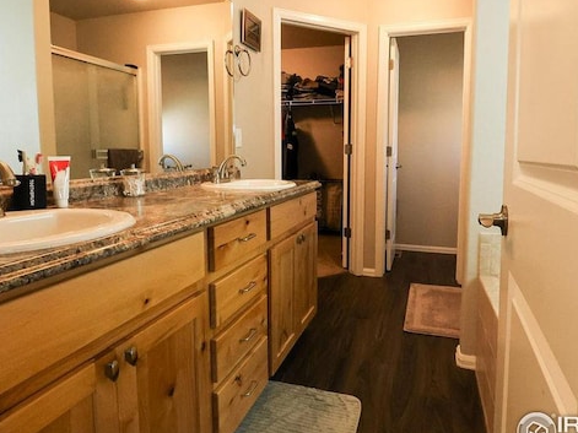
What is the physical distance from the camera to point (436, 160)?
406 centimetres

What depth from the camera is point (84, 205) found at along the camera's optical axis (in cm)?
135

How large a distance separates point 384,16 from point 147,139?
7.51 feet

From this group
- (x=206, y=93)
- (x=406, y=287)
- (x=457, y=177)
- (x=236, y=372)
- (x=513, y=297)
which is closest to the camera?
(x=513, y=297)

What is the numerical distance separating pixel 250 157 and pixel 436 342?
1.57m

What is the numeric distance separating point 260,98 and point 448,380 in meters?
1.96

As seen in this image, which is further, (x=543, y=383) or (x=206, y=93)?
(x=206, y=93)

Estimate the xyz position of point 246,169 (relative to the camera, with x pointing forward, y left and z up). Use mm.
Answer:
(2564, 286, 313)

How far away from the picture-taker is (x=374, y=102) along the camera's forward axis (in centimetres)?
317

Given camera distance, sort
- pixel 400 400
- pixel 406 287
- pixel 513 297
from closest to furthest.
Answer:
pixel 513 297 < pixel 400 400 < pixel 406 287

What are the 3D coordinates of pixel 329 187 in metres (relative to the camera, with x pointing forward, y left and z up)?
(4.90, -0.50, 0.38)

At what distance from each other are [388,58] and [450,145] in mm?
1340

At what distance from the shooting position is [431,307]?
2.78 m

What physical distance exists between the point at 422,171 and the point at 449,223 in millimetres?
610

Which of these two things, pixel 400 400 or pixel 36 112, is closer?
pixel 36 112

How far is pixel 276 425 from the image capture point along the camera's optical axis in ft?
5.27

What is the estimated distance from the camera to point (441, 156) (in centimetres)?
404

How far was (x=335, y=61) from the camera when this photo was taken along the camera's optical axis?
473cm

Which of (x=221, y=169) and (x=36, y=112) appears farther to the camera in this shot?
(x=221, y=169)

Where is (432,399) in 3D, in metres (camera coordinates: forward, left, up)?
(1.78, -0.62, -0.79)

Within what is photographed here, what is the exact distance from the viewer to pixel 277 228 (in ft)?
5.70

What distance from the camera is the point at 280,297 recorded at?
1793 millimetres

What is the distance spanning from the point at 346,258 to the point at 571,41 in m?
3.12
